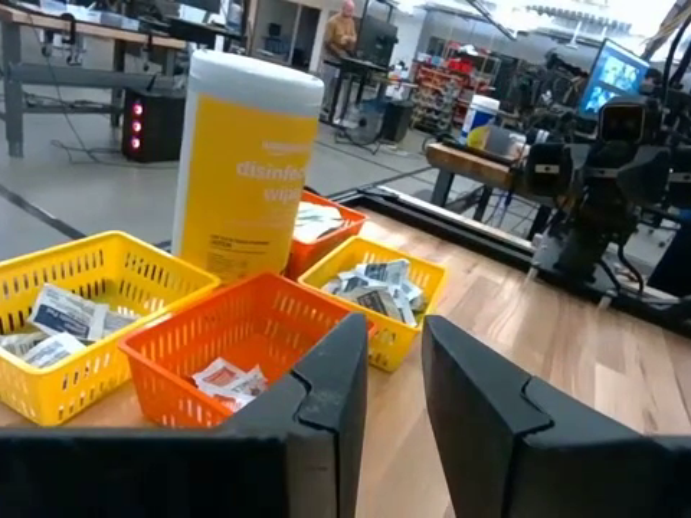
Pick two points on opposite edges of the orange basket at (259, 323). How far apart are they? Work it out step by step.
True size ≈ 15.3 cm
Edge pixels: (139, 400), (318, 294)
Size in pixels = √((318 − 139)² + (400 − 294)²) = 208 px
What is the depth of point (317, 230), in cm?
50.2
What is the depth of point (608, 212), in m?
0.65
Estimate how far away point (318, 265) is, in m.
0.43
